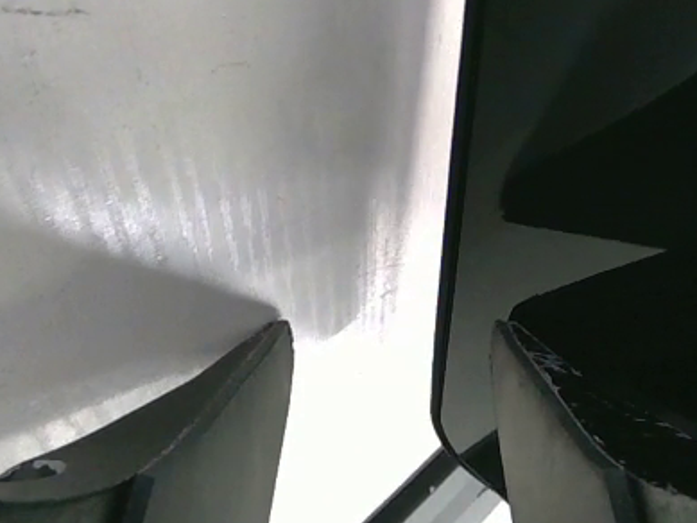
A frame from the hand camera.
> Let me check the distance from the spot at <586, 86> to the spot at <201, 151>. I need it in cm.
5.7 cm
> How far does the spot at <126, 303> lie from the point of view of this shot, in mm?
109 mm
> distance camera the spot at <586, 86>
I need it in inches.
4.0 in
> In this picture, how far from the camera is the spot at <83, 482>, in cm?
6.9 cm
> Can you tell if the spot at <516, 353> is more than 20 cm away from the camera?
No
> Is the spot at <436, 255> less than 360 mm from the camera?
Yes
